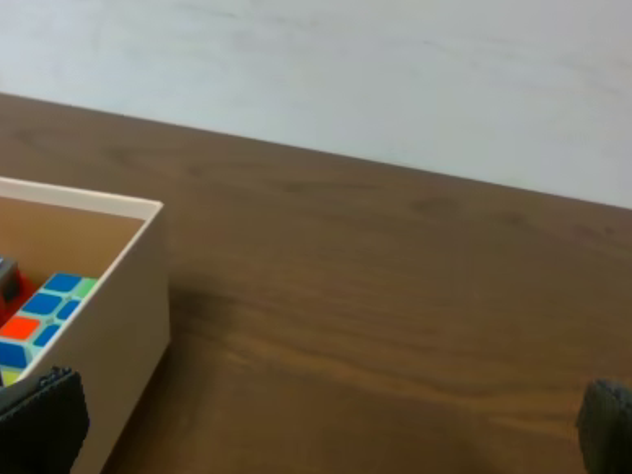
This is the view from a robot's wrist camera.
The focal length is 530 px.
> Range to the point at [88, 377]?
about 23.1 centimeters
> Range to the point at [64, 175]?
about 51.5 centimeters
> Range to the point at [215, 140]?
about 62.0 centimeters
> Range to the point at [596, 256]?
about 48.4 centimeters
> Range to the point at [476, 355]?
about 36.0 centimeters
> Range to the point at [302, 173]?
about 56.7 centimeters
